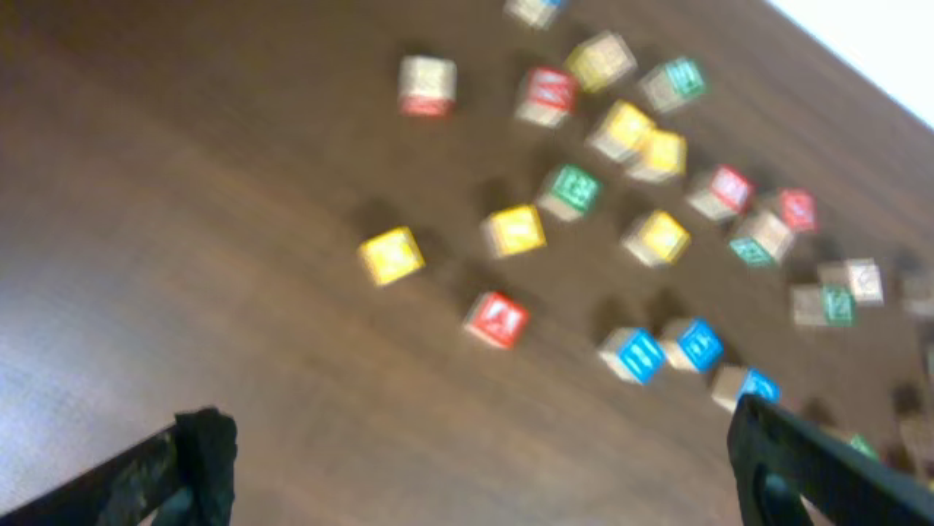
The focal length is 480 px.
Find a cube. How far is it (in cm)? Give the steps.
Location: (390, 254)
Endpoints: (368, 267), (415, 244)
Span in the image = √((415 − 368)² + (267 − 244)²) = 52 px
True span ≈ 3.6 cm
Depth = focal length × true span ÷ span in the image = 480 × 3.6 ÷ 52 = 33.2 cm
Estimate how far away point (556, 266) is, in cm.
38.5
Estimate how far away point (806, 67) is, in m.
0.465
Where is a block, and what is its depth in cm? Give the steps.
Location: (498, 319)
Endpoints: (484, 341), (509, 299)
Span in the image = √((509 − 484)² + (341 − 299)²) = 49 px
True span ≈ 3.4 cm
Depth = focal length × true span ÷ span in the image = 480 × 3.4 ÷ 49 = 33.3 cm
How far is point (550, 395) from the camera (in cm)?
37.0
